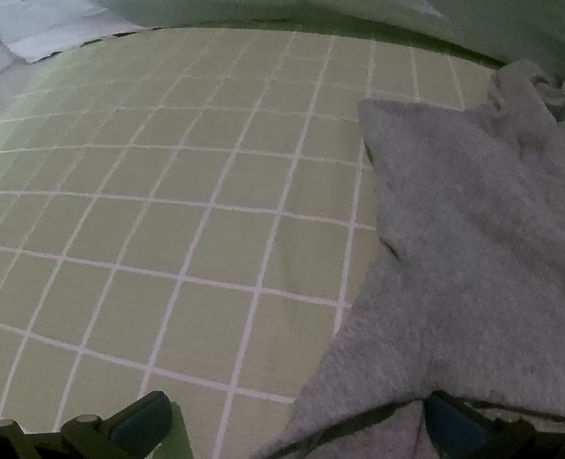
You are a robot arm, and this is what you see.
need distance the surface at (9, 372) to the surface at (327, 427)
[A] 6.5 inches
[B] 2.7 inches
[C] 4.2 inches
A
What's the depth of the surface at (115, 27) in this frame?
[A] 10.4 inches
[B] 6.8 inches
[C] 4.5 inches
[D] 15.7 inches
D
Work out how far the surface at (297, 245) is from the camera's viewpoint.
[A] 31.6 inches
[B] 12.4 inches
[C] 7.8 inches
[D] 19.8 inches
C
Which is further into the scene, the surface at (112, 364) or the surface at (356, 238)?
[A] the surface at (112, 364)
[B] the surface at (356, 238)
B
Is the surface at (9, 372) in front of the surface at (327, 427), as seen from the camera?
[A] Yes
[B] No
B
